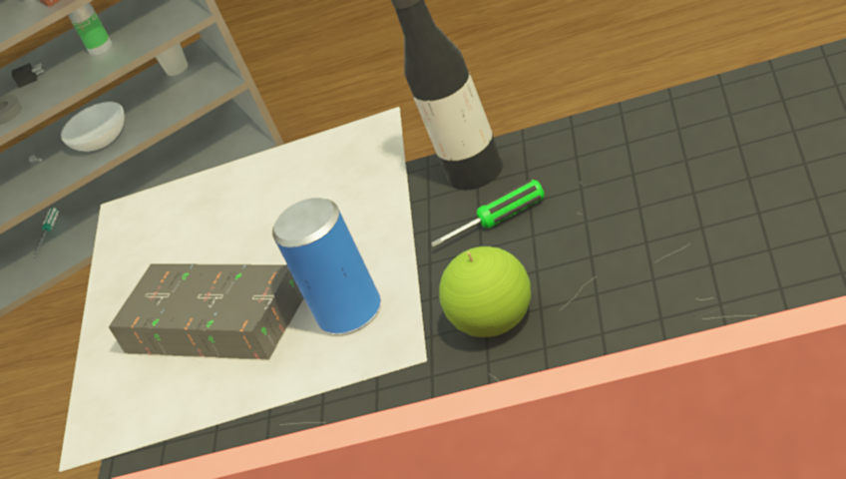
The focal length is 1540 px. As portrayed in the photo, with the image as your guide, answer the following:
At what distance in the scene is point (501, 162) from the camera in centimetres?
157.1

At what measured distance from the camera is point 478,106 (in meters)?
1.523

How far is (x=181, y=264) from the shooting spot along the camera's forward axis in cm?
156.1

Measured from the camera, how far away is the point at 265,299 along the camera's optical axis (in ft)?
4.824

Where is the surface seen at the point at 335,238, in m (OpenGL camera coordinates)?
(-0.079, 0.001, -1.394)

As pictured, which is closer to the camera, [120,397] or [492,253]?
[492,253]

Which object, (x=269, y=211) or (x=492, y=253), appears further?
(x=269, y=211)

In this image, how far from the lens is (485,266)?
134.6cm

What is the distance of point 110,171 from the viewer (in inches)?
130.38

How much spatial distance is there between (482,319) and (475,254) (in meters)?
0.059

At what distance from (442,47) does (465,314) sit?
0.282 metres

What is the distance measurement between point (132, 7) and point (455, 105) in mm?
1768

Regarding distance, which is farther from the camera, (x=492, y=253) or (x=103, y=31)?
(x=103, y=31)

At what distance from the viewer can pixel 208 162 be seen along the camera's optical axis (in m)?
3.208

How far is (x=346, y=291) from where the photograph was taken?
1423mm

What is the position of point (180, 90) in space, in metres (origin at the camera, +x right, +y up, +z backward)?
(-0.495, 0.304, -3.136)

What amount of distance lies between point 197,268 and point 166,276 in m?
0.034
